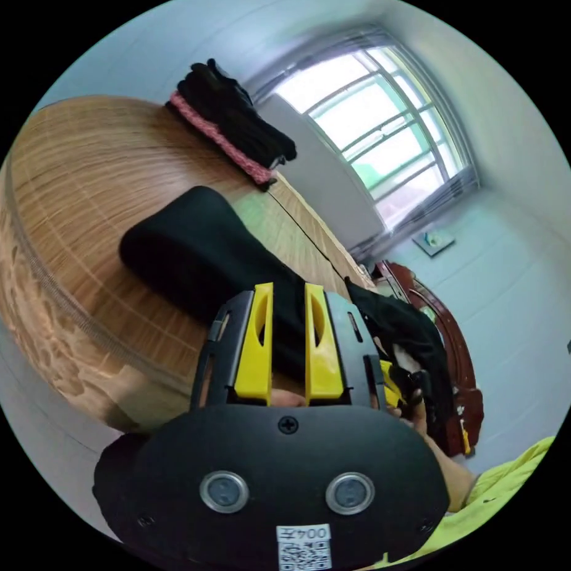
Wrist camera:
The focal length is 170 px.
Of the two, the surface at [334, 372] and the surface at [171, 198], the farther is the surface at [171, 198].
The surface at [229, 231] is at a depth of 8.2 in.
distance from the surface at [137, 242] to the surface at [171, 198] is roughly 6.1 in
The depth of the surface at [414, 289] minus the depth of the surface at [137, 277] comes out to 58.1 in.
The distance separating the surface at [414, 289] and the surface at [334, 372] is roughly 82.0 in.
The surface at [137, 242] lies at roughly 4.7 in from the camera.
